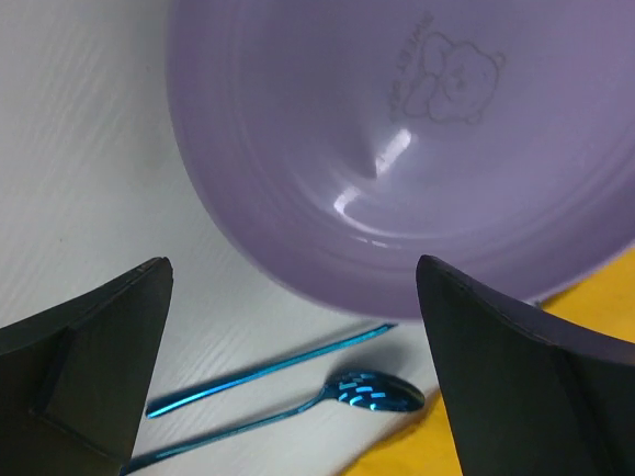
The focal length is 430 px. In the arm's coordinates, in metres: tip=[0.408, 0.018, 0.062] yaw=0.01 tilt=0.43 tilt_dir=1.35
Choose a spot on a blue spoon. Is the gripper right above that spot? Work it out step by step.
Blue spoon: at (365, 388)
Going straight down, the gripper lands at: (283, 216)
Error right in the picture ≈ 0.040 m
Error up in the picture ≈ -0.096 m
Picture right, in the arm's axes = (cos(yaw), sin(yaw)) = (cos(0.01), sin(0.01)) = (1.000, 0.010)
Picture up, in the arm's axes = (-sin(yaw), cos(yaw)) = (-0.010, 1.000)
Move = error right * picture right + error up * picture up = 0.040 * (1.000, 0.010) + (-0.096) * (-0.010, 1.000) = (0.041, -0.096) m
New position = tip + move = (0.408, 0.018) + (0.041, -0.096) = (0.449, -0.078) m
Distance to move = sqrt(0.041^2 + (-0.096)^2) = 0.104 m
Lined up (within 0.02 m)? 0.104 >= 0.02, so no
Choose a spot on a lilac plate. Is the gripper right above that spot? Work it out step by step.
Lilac plate: at (383, 108)
Going straight down, the gripper lands at: (283, 216)
Error right in the picture ≈ 0.039 m
Error up in the picture ≈ 0.046 m
Picture right, in the arm's axes = (cos(yaw), sin(yaw)) = (cos(0.01), sin(0.01)) = (1.000, 0.010)
Picture up, in the arm's axes = (-sin(yaw), cos(yaw)) = (-0.010, 1.000)
Move = error right * picture right + error up * picture up = 0.039 * (1.000, 0.010) + 0.046 * (-0.010, 1.000) = (0.039, 0.046) m
New position = tip + move = (0.408, 0.018) + (0.039, 0.046) = (0.447, 0.064) m
Distance to move = sqrt(0.039^2 + 0.046^2) = 0.060 m
Lined up (within 0.02 m)? 0.060 >= 0.02, so no
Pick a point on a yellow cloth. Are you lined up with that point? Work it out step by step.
Yellow cloth: at (599, 305)
Going straight down, the gripper lands at: (283, 216)
Error right in the picture ≈ 0.167 m
Error up in the picture ≈ -0.063 m
Picture right, in the arm's axes = (cos(yaw), sin(yaw)) = (cos(0.01), sin(0.01)) = (1.000, 0.010)
Picture up, in the arm's axes = (-sin(yaw), cos(yaw)) = (-0.010, 1.000)
Move = error right * picture right + error up * picture up = 0.167 * (1.000, 0.010) + (-0.063) * (-0.010, 1.000) = (0.168, -0.061) m
New position = tip + move = (0.408, 0.018) + (0.168, -0.061) = (0.576, -0.043) m
Distance to move = sqrt(0.168^2 + (-0.061)^2) = 0.179 m
Lined up (within 0.02 m)? 0.179 >= 0.02, so no
